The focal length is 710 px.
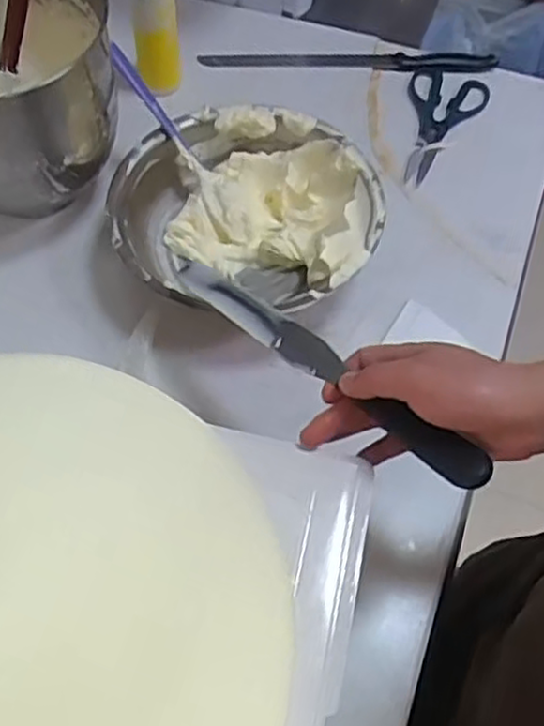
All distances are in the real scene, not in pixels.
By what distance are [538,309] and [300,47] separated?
4.702ft

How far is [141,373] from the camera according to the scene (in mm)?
668

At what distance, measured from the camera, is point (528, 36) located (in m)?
1.413

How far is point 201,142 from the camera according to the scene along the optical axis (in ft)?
2.558

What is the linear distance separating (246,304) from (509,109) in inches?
19.54

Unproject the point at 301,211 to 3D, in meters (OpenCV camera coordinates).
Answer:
(0.029, -0.157, 0.756)

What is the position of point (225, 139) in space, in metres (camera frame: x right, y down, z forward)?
(-0.052, -0.242, 0.783)

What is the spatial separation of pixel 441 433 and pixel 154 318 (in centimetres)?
36.7

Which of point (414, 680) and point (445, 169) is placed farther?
point (445, 169)

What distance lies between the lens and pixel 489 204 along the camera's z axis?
2.673 feet

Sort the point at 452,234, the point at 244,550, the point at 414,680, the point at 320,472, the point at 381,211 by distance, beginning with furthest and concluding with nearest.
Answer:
1. the point at 452,234
2. the point at 381,211
3. the point at 414,680
4. the point at 320,472
5. the point at 244,550

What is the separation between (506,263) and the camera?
0.785m

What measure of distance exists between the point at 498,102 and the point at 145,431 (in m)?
0.699

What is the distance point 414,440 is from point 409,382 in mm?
39

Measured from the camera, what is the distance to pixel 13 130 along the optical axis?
611 mm

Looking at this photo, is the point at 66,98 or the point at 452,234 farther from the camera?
the point at 452,234

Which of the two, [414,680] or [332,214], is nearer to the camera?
[414,680]

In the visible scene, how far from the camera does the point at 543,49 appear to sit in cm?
139.2

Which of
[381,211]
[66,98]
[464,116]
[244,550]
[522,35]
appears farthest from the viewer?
[522,35]

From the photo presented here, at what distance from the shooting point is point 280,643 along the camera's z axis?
357mm

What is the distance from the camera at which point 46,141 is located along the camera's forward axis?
64.2 cm

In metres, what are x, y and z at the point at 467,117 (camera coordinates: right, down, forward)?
(0.227, -0.287, 0.879)

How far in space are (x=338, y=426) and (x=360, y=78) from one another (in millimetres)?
563
